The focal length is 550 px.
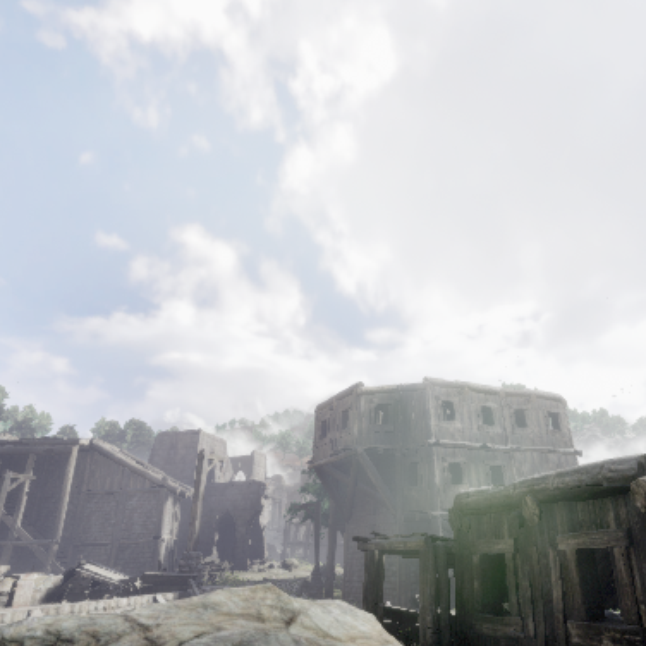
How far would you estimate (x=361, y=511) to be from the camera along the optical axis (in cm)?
2803

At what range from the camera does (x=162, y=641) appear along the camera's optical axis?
188 inches

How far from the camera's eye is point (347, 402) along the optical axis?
27.1 meters

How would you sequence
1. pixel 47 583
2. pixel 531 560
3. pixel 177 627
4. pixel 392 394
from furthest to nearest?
pixel 392 394, pixel 47 583, pixel 531 560, pixel 177 627

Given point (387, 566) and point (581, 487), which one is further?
point (387, 566)

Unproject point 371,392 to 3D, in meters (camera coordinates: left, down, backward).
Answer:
(-2.57, 3.37, -26.57)

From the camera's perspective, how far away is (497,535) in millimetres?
9833

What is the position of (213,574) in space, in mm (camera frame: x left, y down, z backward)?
(7148, 17750, -42439)

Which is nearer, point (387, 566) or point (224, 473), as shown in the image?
point (387, 566)

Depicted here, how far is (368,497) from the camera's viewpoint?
86.7ft

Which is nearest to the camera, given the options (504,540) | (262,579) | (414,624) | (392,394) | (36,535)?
(504,540)

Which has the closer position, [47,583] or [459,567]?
[459,567]

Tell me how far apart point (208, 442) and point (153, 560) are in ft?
60.3

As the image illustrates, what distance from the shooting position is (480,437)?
83.7 feet

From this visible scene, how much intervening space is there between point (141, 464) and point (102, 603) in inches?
909

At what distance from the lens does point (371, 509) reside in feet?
88.5

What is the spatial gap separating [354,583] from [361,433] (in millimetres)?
7354

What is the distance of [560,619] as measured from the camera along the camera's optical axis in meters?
8.09

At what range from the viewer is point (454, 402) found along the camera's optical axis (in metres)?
25.6

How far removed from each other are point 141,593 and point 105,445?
22.4 meters

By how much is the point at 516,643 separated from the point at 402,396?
18.1 m

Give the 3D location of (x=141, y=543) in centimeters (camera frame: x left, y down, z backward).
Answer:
(1045, 1329, -3677)

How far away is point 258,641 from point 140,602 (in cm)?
1507
